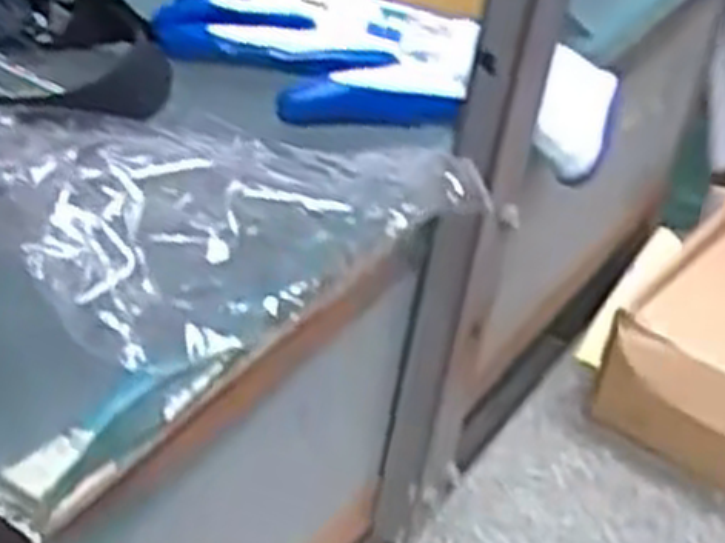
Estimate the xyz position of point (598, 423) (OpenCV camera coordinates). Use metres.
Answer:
(0.134, 0.087, 0.738)

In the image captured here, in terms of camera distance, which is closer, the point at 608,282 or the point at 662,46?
the point at 662,46

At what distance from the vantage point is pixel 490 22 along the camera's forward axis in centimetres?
44.0

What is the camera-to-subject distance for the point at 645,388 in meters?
0.70

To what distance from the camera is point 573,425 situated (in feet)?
2.44

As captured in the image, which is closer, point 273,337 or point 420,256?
point 273,337

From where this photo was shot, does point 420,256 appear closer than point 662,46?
Yes

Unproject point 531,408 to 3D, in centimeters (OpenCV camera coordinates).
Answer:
(9.8, 8.1, 75.1)

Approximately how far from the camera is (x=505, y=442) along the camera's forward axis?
72.3 cm

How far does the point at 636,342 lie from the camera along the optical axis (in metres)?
0.70

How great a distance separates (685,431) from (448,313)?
0.25 metres

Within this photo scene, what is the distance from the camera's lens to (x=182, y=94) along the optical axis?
0.53 meters

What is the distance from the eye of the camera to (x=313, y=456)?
0.53 metres

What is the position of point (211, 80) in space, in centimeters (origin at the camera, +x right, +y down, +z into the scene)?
(-6.5, -8.3, 53.1)

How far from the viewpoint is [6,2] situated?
0.53 metres

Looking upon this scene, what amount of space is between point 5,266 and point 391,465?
219mm

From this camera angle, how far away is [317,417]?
0.51 m

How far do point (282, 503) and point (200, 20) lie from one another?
21.4 cm

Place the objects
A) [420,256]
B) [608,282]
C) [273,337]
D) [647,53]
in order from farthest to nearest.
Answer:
[608,282] → [647,53] → [420,256] → [273,337]

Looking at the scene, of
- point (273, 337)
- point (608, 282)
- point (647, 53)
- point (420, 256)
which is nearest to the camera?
point (273, 337)

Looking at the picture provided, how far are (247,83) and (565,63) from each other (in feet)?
0.48

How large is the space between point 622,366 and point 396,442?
190 mm

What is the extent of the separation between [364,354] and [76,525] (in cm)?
18.4
